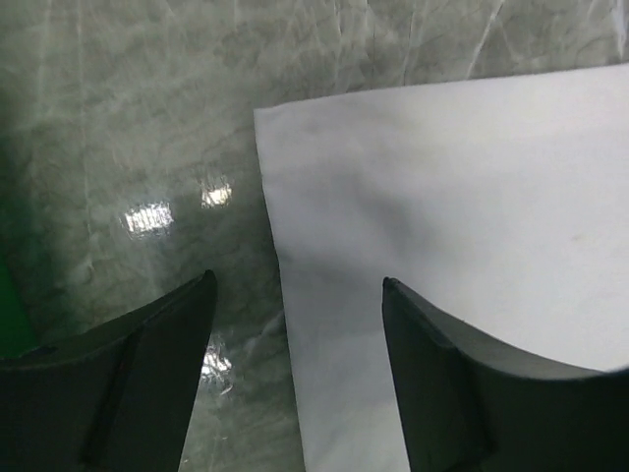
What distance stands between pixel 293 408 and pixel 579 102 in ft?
0.597

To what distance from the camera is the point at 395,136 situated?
0.155 m

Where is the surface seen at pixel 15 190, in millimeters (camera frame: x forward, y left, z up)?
(140, 109, 18)

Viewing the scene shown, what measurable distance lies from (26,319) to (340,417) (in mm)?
134

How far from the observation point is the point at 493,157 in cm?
16.3

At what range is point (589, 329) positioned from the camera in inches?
7.24

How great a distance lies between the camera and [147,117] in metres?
0.142

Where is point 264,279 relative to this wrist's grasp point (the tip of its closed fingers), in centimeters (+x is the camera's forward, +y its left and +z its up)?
(0.9, 1.4, 0.1)

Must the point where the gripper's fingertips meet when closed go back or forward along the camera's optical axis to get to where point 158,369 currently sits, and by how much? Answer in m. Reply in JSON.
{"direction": "back", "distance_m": 0.053}

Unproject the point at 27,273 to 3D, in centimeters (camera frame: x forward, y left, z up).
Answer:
(14.5, 10.9, -1.3)

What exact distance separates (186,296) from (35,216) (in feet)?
0.244

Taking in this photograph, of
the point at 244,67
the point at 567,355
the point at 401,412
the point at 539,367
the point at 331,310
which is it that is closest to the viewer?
the point at 539,367

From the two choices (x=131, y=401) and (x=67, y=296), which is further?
(x=67, y=296)

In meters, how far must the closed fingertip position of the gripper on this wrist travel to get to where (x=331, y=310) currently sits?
0.024

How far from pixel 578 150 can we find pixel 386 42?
0.320 ft

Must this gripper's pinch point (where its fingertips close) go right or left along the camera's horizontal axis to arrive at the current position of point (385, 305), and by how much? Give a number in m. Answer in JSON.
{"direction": "right", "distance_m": 0.033}

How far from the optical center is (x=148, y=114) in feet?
0.465

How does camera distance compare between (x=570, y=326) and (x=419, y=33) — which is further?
(x=570, y=326)

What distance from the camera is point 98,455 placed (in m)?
0.074

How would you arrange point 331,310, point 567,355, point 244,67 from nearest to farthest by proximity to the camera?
point 244,67 → point 331,310 → point 567,355

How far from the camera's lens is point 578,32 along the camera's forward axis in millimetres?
159

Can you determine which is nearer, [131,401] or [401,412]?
[131,401]

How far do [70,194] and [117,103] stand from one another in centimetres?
3.8

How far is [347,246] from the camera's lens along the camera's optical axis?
160mm

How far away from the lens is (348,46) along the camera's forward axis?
0.483ft

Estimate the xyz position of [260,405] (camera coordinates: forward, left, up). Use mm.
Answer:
(167, 23, -73)
